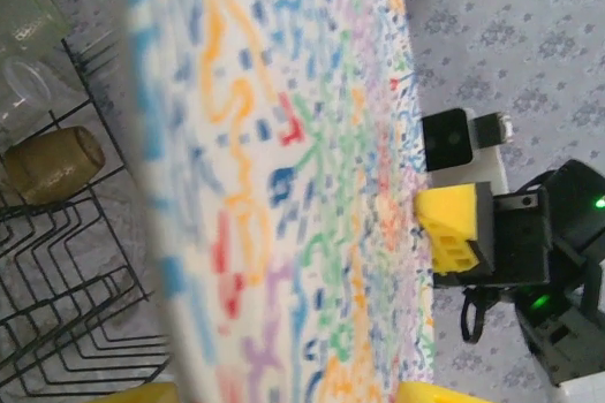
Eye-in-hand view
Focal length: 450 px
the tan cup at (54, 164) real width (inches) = 3.8
